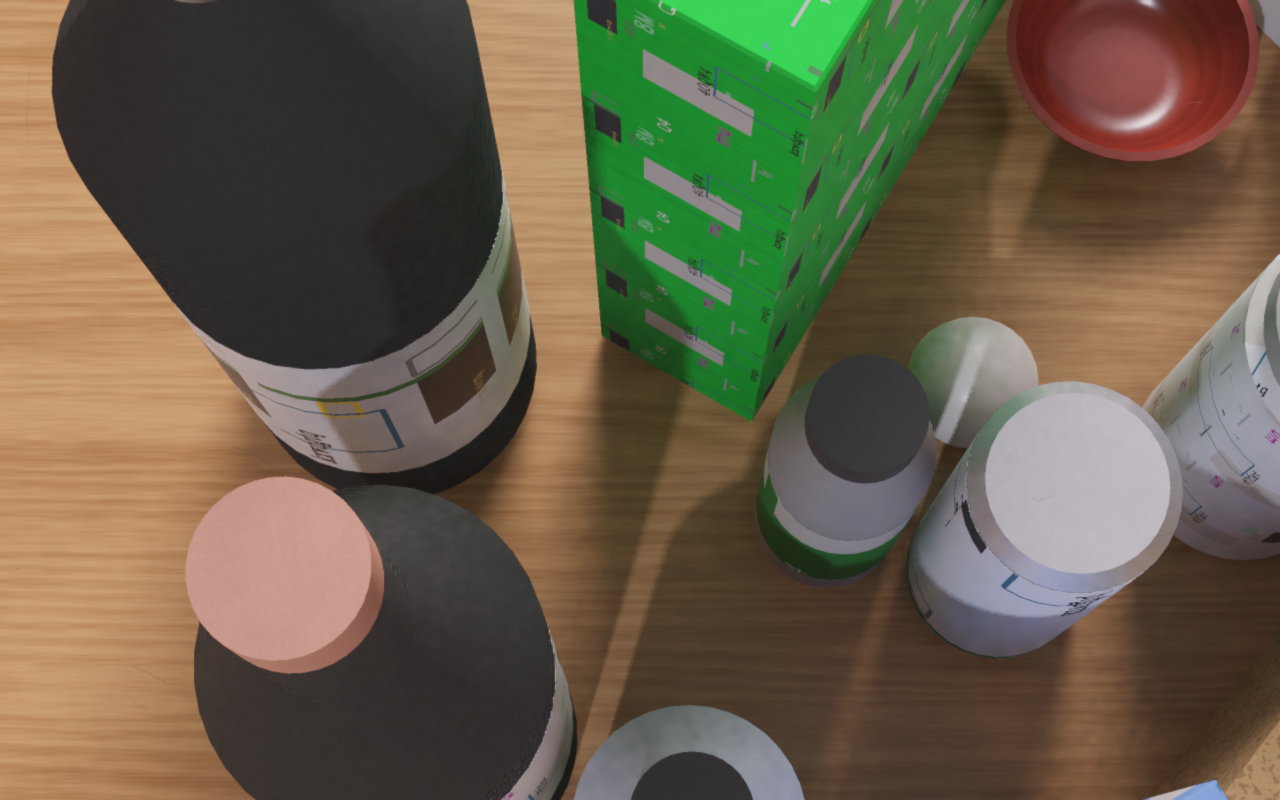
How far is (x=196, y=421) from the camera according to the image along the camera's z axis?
65.5 cm

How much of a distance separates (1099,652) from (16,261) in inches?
14.15

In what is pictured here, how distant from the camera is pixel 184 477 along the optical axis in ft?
2.136

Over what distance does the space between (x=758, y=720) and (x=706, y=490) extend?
0.072 meters

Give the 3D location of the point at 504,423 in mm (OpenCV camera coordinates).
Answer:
(-41, 7, 630)

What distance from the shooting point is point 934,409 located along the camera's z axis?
62.4cm

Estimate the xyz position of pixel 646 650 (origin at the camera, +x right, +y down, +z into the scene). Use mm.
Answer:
(2, 76, 637)

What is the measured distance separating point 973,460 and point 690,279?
0.090 meters

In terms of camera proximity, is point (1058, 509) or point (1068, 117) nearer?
point (1058, 509)

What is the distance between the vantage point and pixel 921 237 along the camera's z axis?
0.669 meters

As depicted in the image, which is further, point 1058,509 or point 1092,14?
point 1092,14

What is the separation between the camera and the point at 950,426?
2.047 ft

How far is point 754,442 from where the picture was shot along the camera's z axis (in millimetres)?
653

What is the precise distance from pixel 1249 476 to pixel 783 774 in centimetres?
14.7

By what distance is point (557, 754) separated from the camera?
1.778 ft

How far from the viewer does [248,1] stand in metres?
0.374
